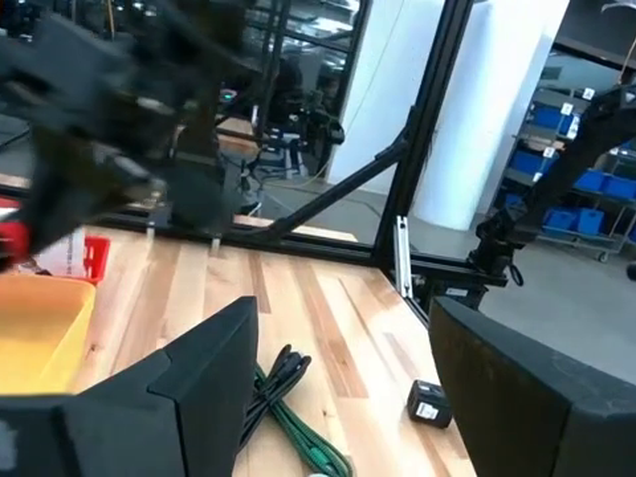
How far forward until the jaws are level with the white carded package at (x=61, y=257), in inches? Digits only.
12.4

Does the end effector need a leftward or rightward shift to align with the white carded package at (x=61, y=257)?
left

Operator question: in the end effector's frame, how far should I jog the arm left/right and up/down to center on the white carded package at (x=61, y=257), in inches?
10.5 to the left; 4.3 down

